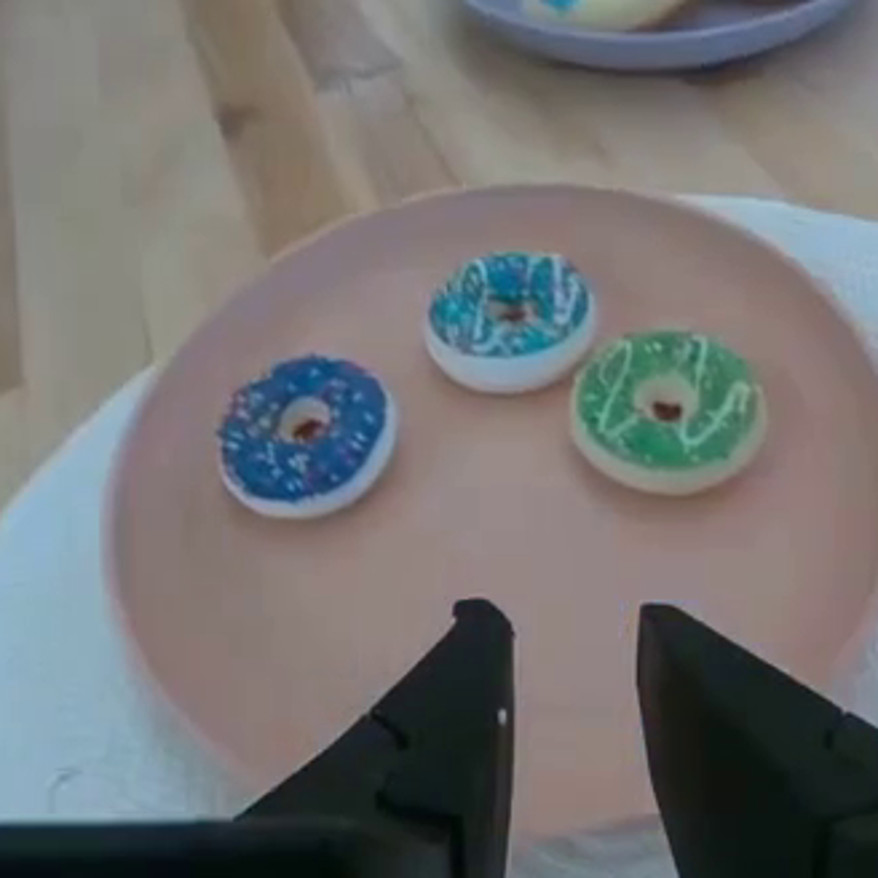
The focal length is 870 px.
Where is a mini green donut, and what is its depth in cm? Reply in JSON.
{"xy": [670, 416], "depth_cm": 22.9}
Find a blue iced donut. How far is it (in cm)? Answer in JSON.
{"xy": [309, 424], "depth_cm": 23.2}
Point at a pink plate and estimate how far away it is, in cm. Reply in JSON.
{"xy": [285, 614], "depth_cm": 21.5}
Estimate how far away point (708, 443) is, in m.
0.212
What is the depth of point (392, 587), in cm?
21.7
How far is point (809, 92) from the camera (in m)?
0.323
